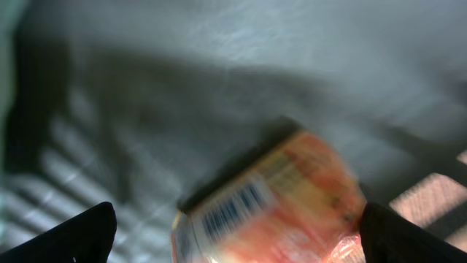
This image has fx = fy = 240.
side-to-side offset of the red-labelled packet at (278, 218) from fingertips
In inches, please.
Right by 0.7 inches
